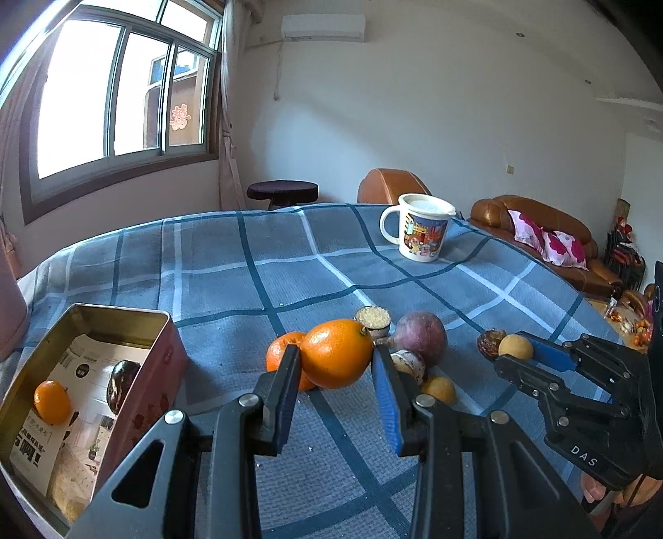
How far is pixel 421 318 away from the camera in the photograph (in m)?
0.200

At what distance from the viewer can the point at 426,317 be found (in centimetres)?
20.1

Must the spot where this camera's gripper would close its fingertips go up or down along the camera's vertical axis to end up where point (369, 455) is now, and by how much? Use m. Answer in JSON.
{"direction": "down", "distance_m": 0.077}

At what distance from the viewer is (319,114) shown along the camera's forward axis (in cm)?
206.0

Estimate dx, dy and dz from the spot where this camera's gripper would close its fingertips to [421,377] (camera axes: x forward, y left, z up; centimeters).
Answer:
(4.3, -6.5, -3.4)

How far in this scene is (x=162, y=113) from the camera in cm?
115.5

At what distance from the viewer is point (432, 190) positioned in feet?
7.716

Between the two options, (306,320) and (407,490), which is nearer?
(407,490)

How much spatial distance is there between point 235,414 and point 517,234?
245.0 cm

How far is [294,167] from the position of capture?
2353 millimetres

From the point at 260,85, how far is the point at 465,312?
274.2 centimetres

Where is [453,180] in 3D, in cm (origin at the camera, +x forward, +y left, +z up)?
(226.6, -123.8, 108.2)

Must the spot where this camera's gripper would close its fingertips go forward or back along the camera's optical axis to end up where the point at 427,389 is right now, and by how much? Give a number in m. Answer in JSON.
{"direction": "forward", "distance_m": 0.041}

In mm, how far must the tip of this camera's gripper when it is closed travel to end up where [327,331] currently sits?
20

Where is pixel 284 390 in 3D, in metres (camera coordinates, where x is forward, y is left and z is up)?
(0.086, 0.018, -0.038)

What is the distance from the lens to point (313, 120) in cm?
209.6

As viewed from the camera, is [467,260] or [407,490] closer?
[407,490]

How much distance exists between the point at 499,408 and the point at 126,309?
0.337m

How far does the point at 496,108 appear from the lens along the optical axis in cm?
177.1

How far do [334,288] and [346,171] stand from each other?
232.7cm

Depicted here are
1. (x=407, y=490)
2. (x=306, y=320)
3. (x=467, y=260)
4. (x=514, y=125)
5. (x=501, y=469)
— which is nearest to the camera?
(x=501, y=469)

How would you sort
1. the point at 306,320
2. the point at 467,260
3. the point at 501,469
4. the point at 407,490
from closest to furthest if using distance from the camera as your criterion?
the point at 501,469 → the point at 407,490 → the point at 306,320 → the point at 467,260

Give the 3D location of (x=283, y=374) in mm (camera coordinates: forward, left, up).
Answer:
(94, 20, -35)

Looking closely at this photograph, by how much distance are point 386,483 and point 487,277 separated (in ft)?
1.127

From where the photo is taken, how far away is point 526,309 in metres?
0.292

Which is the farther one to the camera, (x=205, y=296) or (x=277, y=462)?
(x=205, y=296)

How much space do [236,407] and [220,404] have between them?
112 mm
